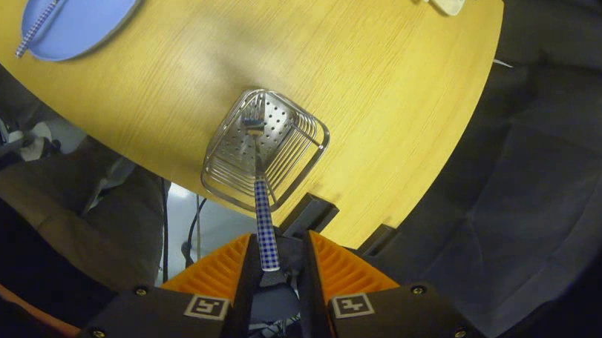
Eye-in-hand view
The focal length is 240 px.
Q1. Could you check which is nearer to the camera, the surface at (387, 216) or the blue plate at (106, 4)? Answer in a sentence.
A1. The blue plate at (106, 4) is the nearer one.

Q2. Estimate the camera's range to the surface at (131, 124). Answer in a sentence.
A2. The camera is 23.7 centimetres from the surface at (131, 124).

Q3. Could you estimate how far the surface at (347, 90) is from the camera? Tell me briefly.
A3. Maybe 29.5 centimetres.

Q4. Please report the distance between the lens and the surface at (327, 259). Answer in a sentence.
A4. That's 11.7 centimetres.

Q5. Does the surface at (183, 230) sit beyond the 200 centimetres mark from the camera? Answer yes or no.
A5. no

